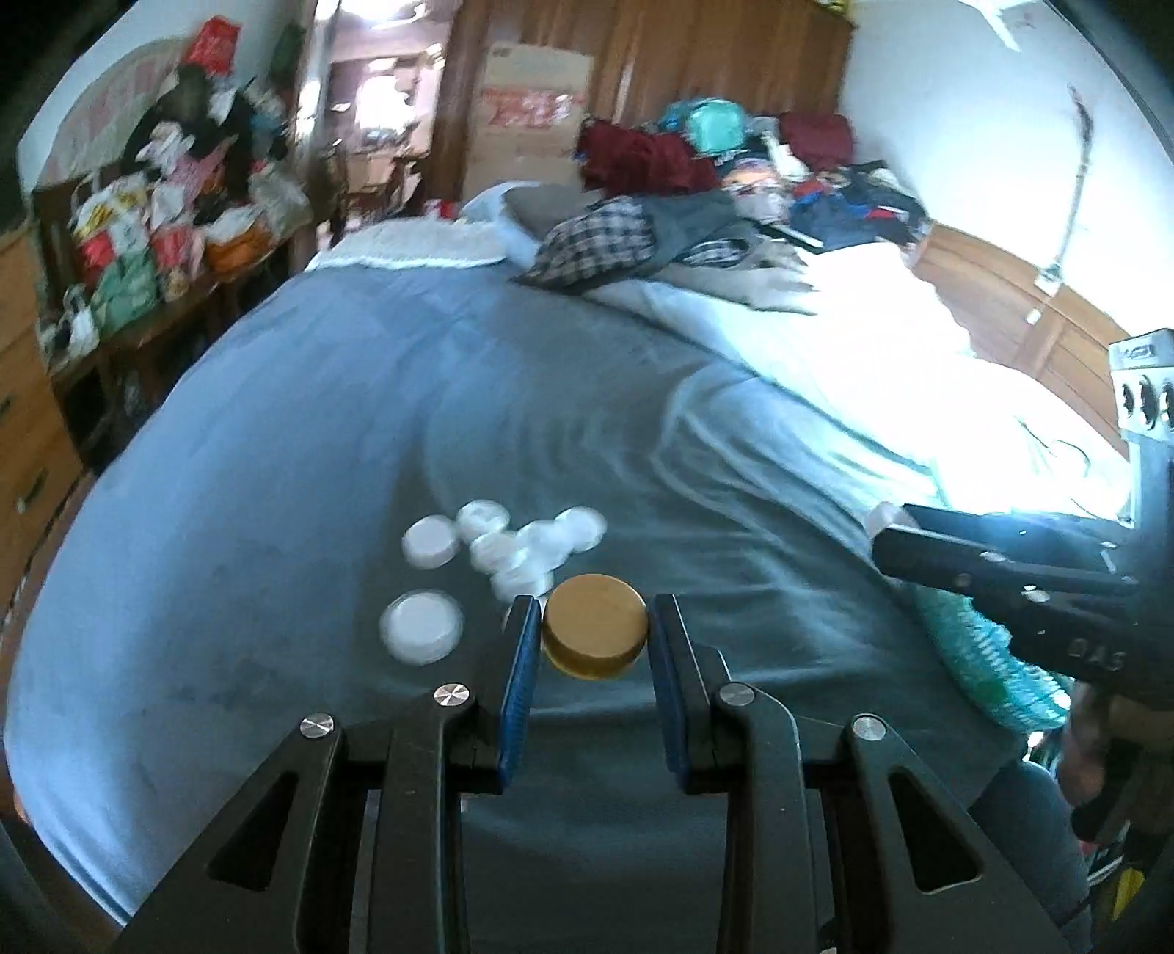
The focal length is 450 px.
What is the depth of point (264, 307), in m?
0.49
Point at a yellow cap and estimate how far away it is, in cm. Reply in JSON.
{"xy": [596, 621], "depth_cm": 11.8}
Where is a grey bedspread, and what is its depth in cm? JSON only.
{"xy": [226, 574], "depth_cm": 21.1}
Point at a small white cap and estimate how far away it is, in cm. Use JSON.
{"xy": [422, 624], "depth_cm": 21.5}
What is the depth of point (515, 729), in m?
0.08
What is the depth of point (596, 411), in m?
0.45
